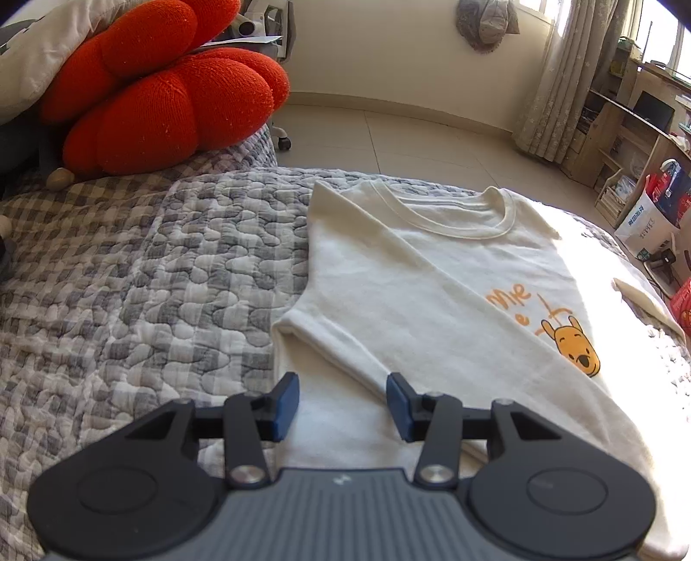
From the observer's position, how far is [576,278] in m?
0.254

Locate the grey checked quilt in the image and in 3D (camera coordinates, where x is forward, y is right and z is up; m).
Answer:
(152, 281), at (0.207, -0.137, 0.016)

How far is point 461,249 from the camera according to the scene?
26.1 cm

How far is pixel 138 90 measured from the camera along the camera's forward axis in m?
0.259

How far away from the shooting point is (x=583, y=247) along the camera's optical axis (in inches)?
12.41

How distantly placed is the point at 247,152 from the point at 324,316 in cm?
37.5

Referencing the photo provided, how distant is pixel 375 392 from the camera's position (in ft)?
0.546

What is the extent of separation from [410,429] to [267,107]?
405 millimetres

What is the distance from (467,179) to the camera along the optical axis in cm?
134.3

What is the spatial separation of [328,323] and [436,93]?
2.197 meters

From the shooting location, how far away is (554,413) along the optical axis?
157mm

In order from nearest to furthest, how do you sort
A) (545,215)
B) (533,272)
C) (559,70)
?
(533,272) → (545,215) → (559,70)

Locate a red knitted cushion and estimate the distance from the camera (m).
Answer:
(164,94), 0.263 m

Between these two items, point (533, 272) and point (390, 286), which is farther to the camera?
point (533, 272)

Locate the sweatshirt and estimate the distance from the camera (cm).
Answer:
(411,281), 22.2 cm

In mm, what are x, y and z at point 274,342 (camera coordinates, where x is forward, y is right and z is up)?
(184, -38, -23)

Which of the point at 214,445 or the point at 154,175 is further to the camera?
the point at 154,175

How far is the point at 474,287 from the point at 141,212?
1.015 ft

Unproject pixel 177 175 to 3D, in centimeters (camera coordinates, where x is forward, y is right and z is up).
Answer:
(33.4, -19.7, 15.5)

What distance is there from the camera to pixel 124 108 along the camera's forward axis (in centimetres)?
25.6
